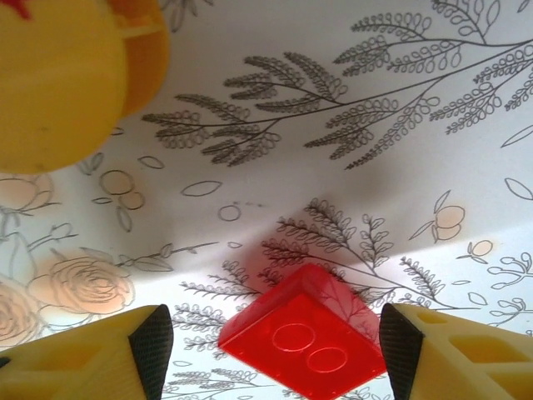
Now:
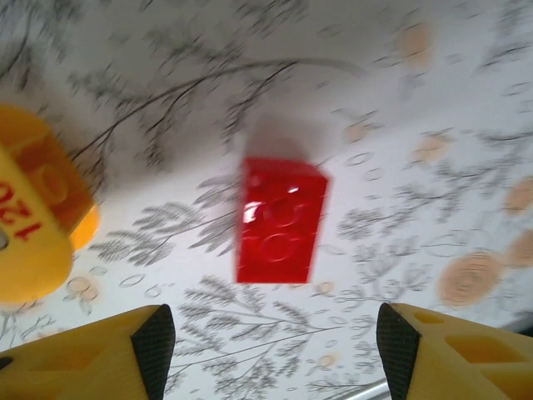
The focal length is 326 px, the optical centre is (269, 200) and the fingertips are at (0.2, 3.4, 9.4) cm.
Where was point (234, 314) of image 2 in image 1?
[338, 266]
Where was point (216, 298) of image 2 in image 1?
[320, 241]
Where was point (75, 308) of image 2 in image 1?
[108, 219]
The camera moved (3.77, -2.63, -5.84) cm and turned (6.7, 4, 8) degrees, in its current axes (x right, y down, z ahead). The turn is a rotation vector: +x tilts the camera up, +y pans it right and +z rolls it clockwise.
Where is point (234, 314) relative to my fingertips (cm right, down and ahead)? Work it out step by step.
Same point in image 1: (338, 266)
Lens distortion: small
Without the rotation = (338, 266) rotated by (-6.7, -4, -8) degrees = (328, 297)
Disparity in x = 328 − 234 = 94 px
Pixels from centre = 328 − 269 = 59 px
Depth = (focal length × move right − pixels from centre × move ahead) ÷ disparity = (326 × 3.77 − 59 × (-5.84)) ÷ 94 = (1229.02 − (-344.56)) ÷ 94 = 1573.58 ÷ 94 = 16.7 cm
Right of the camera = (x − centre x) × depth ÷ focal length = (234 − 269) × 16.7 ÷ 326 = -1.8 cm
Down from the camera = (y − centre y) × depth ÷ focal length = (314 − 200) × 16.7 ÷ 326 = 5.8 cm
Offset = (right, down, depth) − fingertips = (-1.8, 5.8, 16.7) − (0.2, 3.4, 9.4) = (-2.0, 2.4, 7.3) cm
Would closing now pinch that exact spot? no
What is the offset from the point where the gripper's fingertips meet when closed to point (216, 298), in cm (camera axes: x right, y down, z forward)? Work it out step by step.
Same point in image 1: (320, 241)
Lens distortion: small
Without the rotation = (320, 241) rotated by (-6.7, -4, -8) degrees = (306, 274)
Disparity in x = 306 − 216 = 90 px
Pixels from centre = 306 − 269 = 37 px
Depth = (focal length × move right − pixels from centre × move ahead) ÷ disparity = (326 × 3.77 − 37 × (-5.84)) ÷ 90 = (1229.02 − (-216.08)) ÷ 90 = 1445.1 ÷ 90 = 16.1 cm
Right of the camera = (x − centre x) × depth ÷ focal length = (216 − 269) × 16.1 ÷ 326 = -2.6 cm
Down from the camera = (y − centre y) × depth ÷ focal length = (298 − 200) × 16.1 ÷ 326 = 4.8 cm
Offset = (right, down, depth) − fingertips = (-2.6, 4.8, 16.1) − (0.2, 3.4, 9.4) = (-2.8, 1.4, 6.7) cm
Would closing now pinch that exact spot? no
